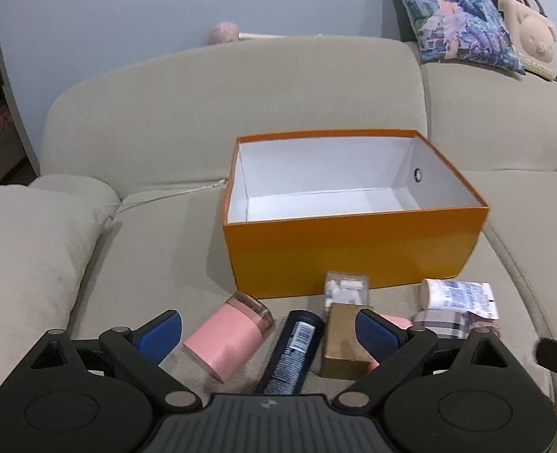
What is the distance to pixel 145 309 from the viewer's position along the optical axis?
1.169 feet

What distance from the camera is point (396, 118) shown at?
1.896 ft

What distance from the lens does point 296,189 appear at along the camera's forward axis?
0.489 meters

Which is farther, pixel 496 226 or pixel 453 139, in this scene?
pixel 453 139

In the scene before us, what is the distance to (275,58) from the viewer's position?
0.552 meters

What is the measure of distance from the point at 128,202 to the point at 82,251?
0.729ft

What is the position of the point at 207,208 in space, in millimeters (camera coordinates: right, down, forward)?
(-127, -34, 518)

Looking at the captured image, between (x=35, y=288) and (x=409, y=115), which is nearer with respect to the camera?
(x=35, y=288)

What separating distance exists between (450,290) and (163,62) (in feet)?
2.268

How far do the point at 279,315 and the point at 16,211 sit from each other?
427 millimetres

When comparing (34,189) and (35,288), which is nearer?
(35,288)

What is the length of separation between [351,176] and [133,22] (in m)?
0.724

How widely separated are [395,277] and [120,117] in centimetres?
64.5

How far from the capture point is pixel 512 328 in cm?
28.4

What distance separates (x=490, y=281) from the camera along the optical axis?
0.351 m

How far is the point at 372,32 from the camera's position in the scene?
0.660 metres

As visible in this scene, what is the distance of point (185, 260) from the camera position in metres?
0.422

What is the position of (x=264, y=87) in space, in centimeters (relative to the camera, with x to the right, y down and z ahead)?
(-2.7, -28.8, 56.5)

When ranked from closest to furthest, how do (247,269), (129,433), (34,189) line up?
(129,433), (247,269), (34,189)

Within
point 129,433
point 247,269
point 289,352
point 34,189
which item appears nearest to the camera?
point 129,433

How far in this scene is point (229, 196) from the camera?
1.086ft

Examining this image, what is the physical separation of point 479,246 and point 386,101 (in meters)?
0.353

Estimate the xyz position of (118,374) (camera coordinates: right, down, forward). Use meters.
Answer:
(-0.047, 0.043, 0.070)
